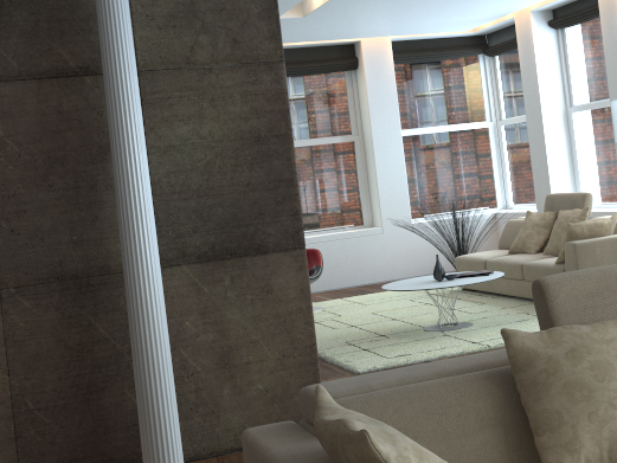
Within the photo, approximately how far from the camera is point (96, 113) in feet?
17.5

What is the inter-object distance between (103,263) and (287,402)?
3.94ft

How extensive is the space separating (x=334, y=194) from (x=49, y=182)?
799 cm

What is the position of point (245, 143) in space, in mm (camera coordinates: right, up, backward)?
(-328, 462, -5545)

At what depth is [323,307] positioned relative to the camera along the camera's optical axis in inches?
437

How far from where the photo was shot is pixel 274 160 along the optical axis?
559 cm

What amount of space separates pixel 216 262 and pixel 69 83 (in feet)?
3.82

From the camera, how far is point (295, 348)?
5.64 metres

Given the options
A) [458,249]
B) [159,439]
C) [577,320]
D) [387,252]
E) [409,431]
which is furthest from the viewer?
[387,252]

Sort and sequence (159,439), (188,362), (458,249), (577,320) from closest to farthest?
(577,320), (159,439), (188,362), (458,249)

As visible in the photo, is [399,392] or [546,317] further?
[546,317]

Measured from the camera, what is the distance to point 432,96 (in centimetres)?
1349

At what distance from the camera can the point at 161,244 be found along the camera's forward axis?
17.8ft

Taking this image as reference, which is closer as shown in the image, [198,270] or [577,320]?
[577,320]

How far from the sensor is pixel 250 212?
5557 millimetres

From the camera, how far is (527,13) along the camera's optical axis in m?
11.8

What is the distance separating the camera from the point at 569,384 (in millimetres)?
3164

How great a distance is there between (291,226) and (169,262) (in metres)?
0.66

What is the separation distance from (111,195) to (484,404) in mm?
2709

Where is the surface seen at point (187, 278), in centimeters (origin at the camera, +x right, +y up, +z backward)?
(-61, -24, -548)

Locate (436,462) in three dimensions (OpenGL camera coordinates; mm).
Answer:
(333, -597, -2752)

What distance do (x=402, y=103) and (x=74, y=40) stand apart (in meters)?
8.44

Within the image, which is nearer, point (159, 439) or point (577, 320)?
point (577, 320)
